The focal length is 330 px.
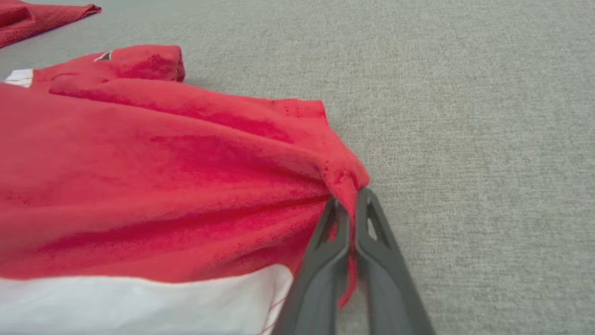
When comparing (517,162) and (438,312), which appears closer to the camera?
(438,312)

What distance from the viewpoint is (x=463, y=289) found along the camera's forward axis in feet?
0.35

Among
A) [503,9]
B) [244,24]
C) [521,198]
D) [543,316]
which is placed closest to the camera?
[543,316]

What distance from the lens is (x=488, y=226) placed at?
118mm

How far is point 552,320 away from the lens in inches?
3.76

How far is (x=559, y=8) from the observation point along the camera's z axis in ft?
0.65

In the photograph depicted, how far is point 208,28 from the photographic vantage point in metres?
0.28

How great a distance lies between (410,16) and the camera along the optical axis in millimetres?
225

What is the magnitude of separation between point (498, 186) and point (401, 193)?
1.60 inches

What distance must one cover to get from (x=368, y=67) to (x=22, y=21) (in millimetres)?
368

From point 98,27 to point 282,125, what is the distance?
29.2 cm

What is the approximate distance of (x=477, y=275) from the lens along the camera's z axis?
10.9 cm

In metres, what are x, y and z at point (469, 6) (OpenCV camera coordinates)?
(0.123, -0.116, 0.220)

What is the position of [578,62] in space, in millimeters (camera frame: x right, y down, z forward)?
(156, -59, 161)

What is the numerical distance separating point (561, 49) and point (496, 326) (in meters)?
0.17

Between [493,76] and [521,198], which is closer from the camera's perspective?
[521,198]

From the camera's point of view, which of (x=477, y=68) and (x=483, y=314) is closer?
(x=483, y=314)

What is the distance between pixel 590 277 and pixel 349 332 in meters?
0.09

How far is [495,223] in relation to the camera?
118 millimetres

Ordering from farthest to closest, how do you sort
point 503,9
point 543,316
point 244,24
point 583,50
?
1. point 244,24
2. point 503,9
3. point 583,50
4. point 543,316

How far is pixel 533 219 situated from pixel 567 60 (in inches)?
4.37

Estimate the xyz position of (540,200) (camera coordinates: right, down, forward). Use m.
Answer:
(0.098, 0.013, 0.119)

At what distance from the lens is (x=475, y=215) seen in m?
0.12
